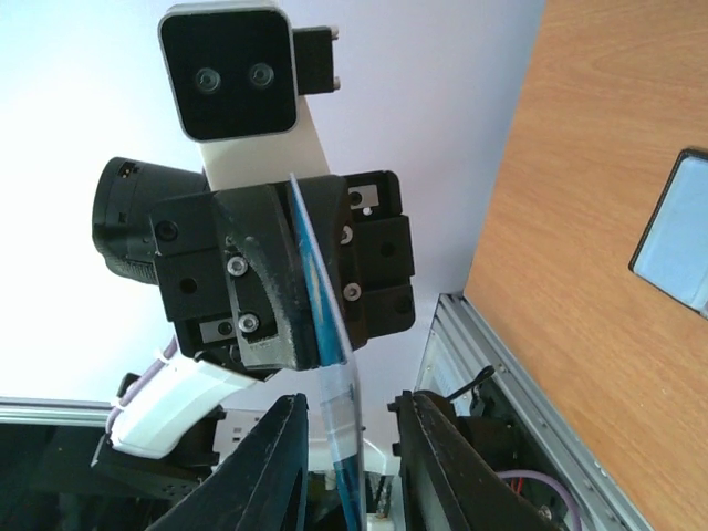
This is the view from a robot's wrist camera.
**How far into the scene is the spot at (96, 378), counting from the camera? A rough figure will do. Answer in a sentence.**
Measured from the camera, the spot at (96, 378) is 75 cm away.

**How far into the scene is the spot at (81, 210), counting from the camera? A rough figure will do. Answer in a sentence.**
Measured from the camera, the spot at (81, 210) is 62 cm away.

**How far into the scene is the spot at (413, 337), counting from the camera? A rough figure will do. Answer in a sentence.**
Measured from the camera, the spot at (413, 337) is 82 cm away.

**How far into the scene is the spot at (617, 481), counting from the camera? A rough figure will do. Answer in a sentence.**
Measured from the camera, the spot at (617, 481) is 36 cm away.

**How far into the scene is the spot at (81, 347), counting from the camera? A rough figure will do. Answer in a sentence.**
Measured from the camera, the spot at (81, 347) is 72 cm away.

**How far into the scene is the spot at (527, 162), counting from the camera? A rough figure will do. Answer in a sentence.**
Measured from the camera, the spot at (527, 162) is 56 cm away.

